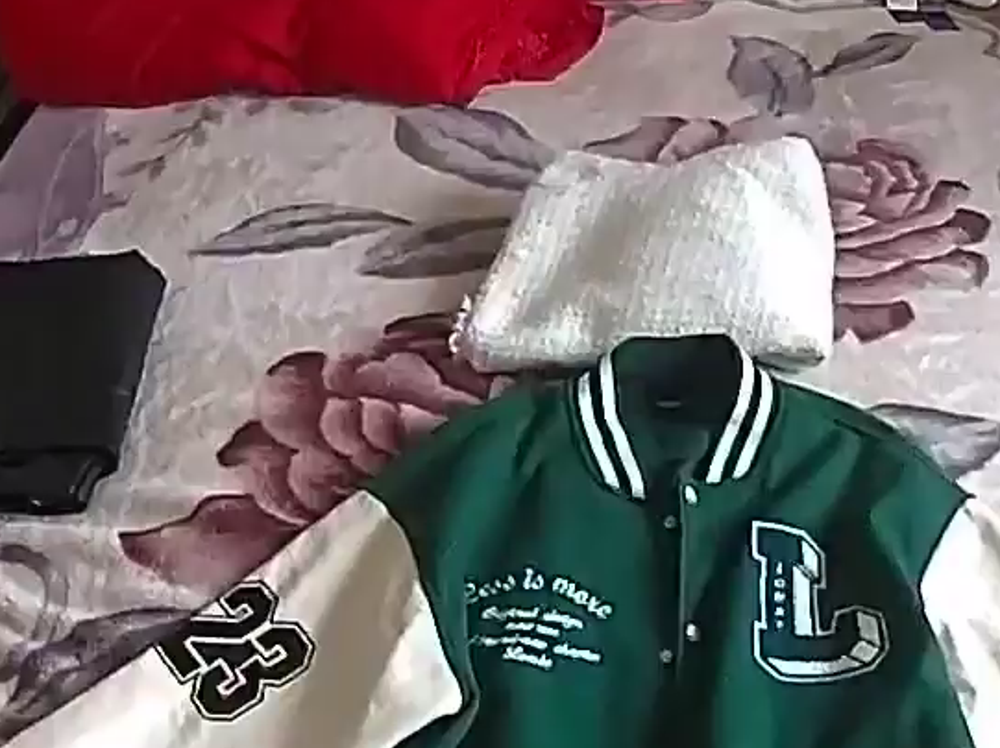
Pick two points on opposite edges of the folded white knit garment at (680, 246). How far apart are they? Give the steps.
Real size ≈ 33.3 cm
Opposite edges: (498, 249), (836, 245)
Size in the image = √((836 − 498)² + (249 − 245)²) = 338 px
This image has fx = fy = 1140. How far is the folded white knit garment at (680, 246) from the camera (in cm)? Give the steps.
Distance = focal length × real size ÷ size in the image = 1140 × 33.3 ÷ 338 = 112.3 cm
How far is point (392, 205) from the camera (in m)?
1.224
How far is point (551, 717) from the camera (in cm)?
80.1
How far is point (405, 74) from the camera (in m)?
1.314
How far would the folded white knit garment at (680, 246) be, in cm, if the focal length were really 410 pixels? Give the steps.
Distance = focal length × real size ÷ size in the image = 410 × 33.3 ÷ 338 = 40.4 cm
